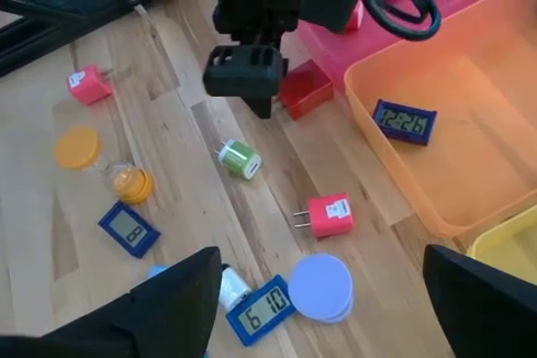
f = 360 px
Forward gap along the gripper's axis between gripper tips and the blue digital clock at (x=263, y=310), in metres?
0.173 m
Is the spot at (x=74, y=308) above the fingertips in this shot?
no
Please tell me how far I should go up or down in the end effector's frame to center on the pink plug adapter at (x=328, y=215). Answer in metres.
0.074 m down
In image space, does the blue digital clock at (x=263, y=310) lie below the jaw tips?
yes
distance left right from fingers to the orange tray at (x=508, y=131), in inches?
8.1 in to the right
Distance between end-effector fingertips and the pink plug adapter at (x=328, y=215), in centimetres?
21.7 cm
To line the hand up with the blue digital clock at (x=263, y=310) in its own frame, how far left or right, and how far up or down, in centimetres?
4.0 cm to the left and 15.5 cm down
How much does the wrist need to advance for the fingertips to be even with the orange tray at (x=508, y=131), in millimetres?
264 mm
